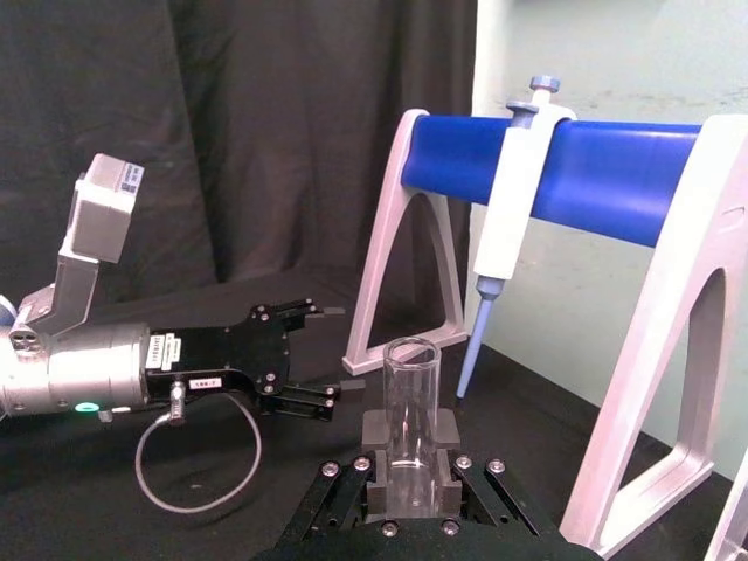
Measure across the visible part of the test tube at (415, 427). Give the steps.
Physical size ≈ 1.5 cm
Edges: (388, 427), (435, 427)
Size in the image = 435 - 388 = 47 px
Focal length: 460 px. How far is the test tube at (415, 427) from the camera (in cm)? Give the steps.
Depth = focal length * physical size / size in the image = 460 * 1.5 / 47 = 14.7 cm
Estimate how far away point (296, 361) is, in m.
0.537
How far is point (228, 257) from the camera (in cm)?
75.8
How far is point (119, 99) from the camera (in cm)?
59.8
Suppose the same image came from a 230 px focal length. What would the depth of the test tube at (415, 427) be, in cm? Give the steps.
Depth = focal length * physical size / size in the image = 230 * 1.5 / 47 = 7.3 cm
